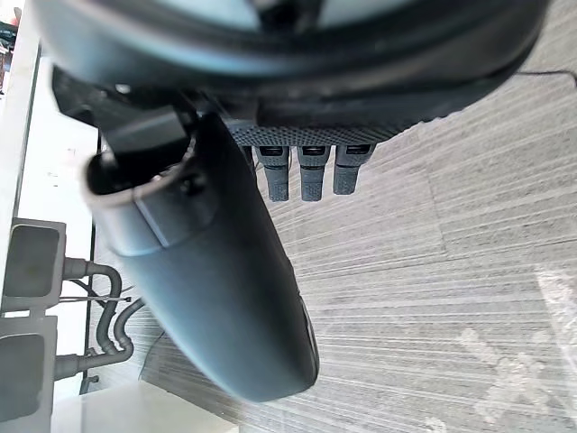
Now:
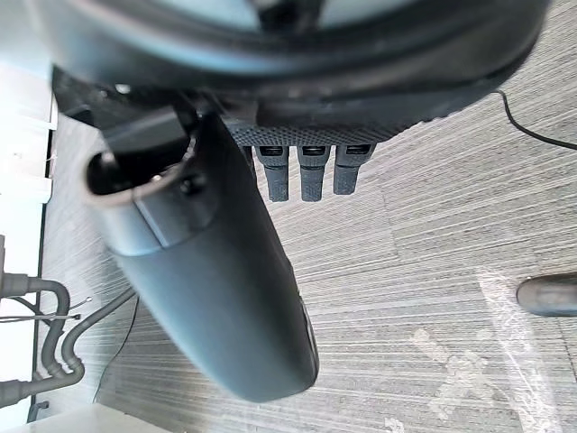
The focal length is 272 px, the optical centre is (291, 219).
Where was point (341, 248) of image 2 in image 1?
[382, 241]
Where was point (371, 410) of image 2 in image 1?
[411, 408]
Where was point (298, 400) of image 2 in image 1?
[334, 391]
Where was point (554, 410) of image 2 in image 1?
out of view
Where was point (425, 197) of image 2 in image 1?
[479, 188]
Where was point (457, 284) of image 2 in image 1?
[513, 282]
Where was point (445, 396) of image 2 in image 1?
[494, 399]
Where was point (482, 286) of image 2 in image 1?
[542, 285]
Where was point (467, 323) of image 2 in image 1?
[522, 324]
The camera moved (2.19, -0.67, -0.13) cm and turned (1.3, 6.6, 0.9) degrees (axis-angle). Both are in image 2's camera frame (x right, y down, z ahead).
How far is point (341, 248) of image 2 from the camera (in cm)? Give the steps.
In image 1: (382, 241)
Lens distortion: small
With the camera's turn undone = (382, 241) rotated by (-1.3, -6.6, -0.9) degrees = (349, 245)
Shift in x = 349 - 341 = 8 px, too small to triangulate
Estimated depth ≈ 73.8 cm
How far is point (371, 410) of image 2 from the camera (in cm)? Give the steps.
In image 1: (411, 408)
Lens distortion: small
With the camera's turn undone = (411, 408) rotated by (-1.3, -6.6, -0.9) degrees = (380, 407)
Shift in x = 380 - 371 = 9 px, too small to triangulate
Estimated depth ≈ 64.7 cm
